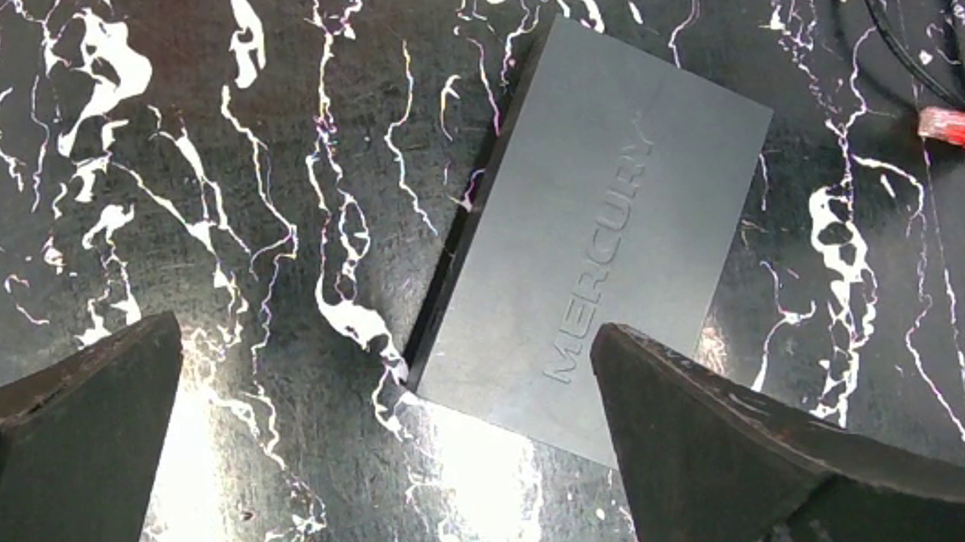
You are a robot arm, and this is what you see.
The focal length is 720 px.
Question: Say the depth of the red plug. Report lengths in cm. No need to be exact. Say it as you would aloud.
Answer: thirty-two centimetres

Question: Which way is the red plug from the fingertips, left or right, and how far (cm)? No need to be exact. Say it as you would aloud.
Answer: right: twenty-four centimetres

